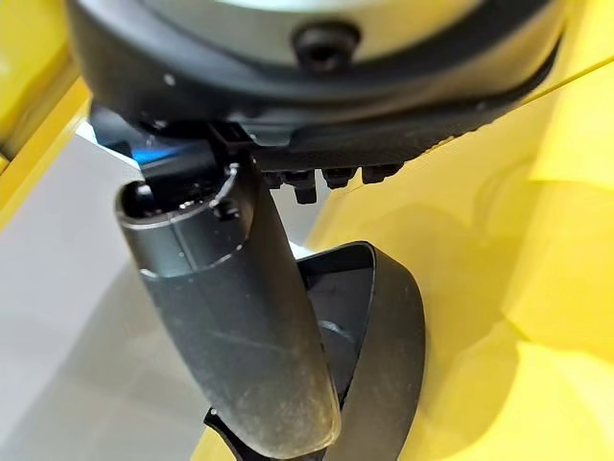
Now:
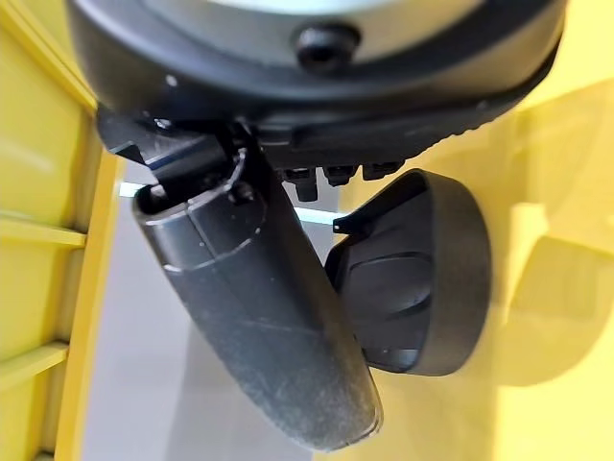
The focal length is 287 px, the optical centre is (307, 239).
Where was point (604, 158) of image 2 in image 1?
[594, 330]
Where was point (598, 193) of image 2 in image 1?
[574, 369]
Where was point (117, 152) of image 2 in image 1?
on the gripper
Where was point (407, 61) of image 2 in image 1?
on the gripper
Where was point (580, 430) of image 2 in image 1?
out of view
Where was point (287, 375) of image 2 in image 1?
moved
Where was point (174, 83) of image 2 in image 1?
on the gripper
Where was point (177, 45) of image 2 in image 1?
on the gripper
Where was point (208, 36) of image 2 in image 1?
on the gripper
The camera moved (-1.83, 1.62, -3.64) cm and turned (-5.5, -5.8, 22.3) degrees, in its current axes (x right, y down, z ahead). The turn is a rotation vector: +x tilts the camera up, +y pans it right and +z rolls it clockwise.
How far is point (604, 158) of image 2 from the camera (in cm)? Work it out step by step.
Same point in image 1: (594, 330)
Lens distortion: small
With the camera's turn undone = (594, 330) rotated by (5.5, 5.8, -22.3) degrees = (666, 177)
Parallax in x = 666 - 604 = 62 px
Pixels from centre = 666 - 307 = 359 px
Depth = (focal length * move right - pixels from centre * move ahead) / parallax = (287 * (-1.83) - 359 * (-3.64)) / 62 = (-525.21 - (-1306.76)) / 62 = 781.55 / 62 = 12.6 cm
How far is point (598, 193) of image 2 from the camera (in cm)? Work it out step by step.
Same point in image 1: (574, 369)
Lens distortion: small
With the camera's turn undone = (574, 369) rotated by (5.5, 5.8, -22.3) degrees = (655, 226)
Parallax in x = 655 - 598 = 57 px
Pixels from centre = 655 - 307 = 348 px
Depth = (focal length * move right - pixels from centre * move ahead) / parallax = (287 * (-1.83) - 348 * (-3.64)) / 57 = (-525.21 - (-1266.72)) / 57 = 741.51 / 57 = 13.0 cm
